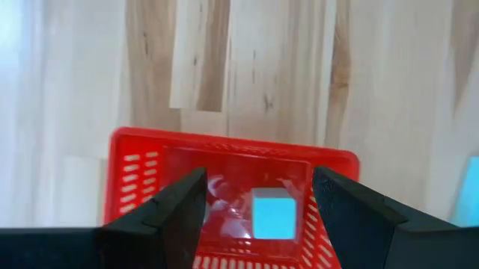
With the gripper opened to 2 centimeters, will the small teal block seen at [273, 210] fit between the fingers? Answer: No.
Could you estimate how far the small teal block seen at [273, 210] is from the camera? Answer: ~17 centimeters.
